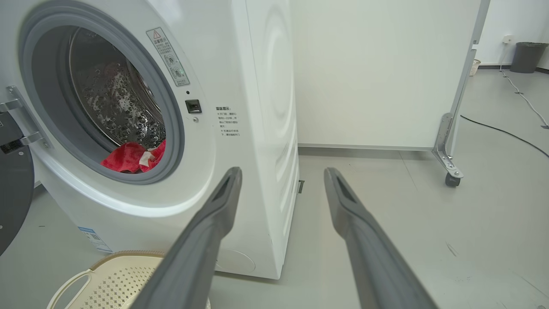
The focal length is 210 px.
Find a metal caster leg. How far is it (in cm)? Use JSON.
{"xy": [454, 175], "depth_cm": 76.4}
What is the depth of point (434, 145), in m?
0.890
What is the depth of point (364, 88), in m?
0.831
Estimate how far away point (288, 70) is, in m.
0.560
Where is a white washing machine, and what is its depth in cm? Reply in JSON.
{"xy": [143, 72], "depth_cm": 31.6}
